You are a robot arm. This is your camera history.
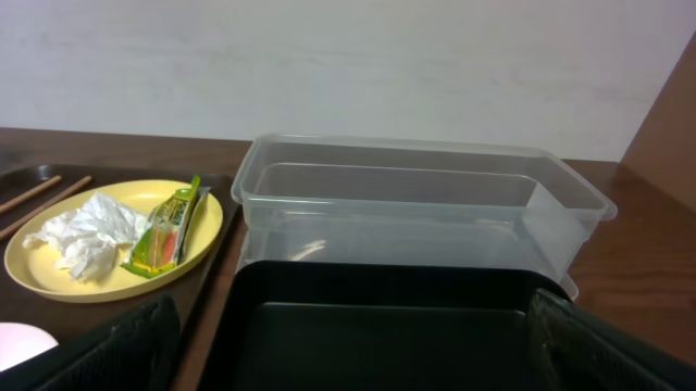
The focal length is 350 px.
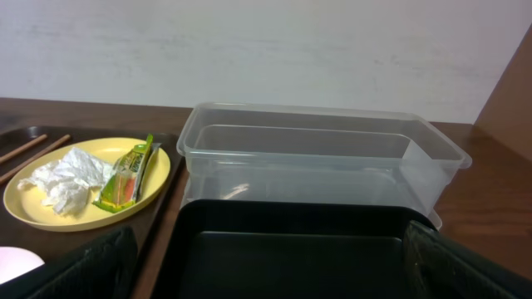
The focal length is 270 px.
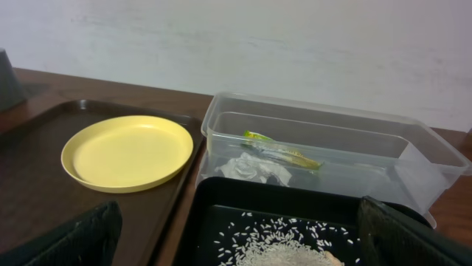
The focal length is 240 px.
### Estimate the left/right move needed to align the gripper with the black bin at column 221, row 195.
17 mm left

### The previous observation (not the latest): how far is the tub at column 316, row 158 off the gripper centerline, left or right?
53 mm right

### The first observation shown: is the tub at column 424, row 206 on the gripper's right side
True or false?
true

